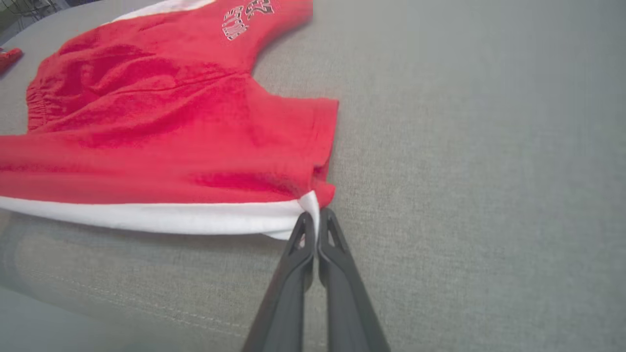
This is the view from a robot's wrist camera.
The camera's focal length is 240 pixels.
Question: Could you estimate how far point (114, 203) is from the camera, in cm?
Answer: I'd say 16.3 centimeters.

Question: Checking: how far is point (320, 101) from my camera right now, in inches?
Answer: About 7.3 inches from the camera.

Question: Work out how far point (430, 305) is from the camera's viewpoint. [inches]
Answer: About 5.2 inches from the camera.

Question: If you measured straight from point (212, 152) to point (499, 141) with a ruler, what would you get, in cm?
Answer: About 20.6 centimeters.

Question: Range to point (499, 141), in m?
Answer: It's about 0.166 meters away.

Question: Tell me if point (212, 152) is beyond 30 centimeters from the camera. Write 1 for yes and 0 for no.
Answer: 0

